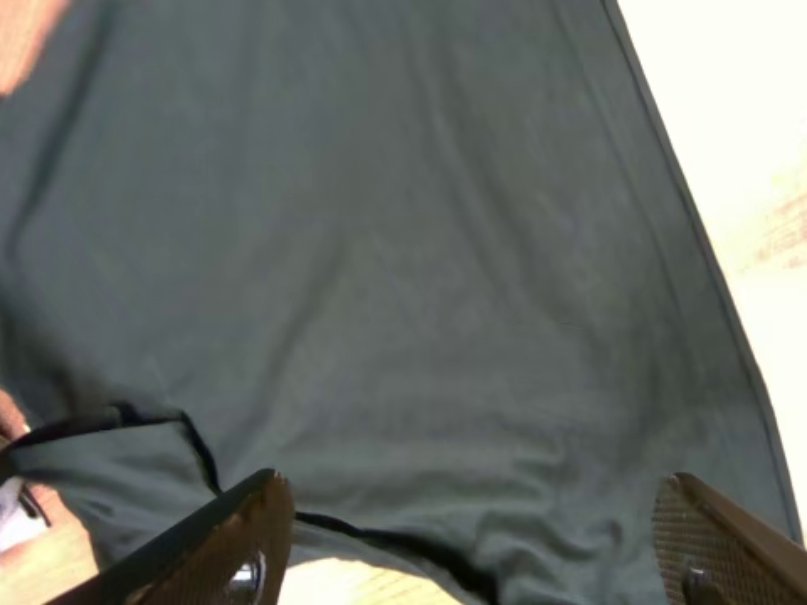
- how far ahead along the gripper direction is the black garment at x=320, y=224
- 22.0 cm.
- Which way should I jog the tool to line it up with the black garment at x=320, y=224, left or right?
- Left.
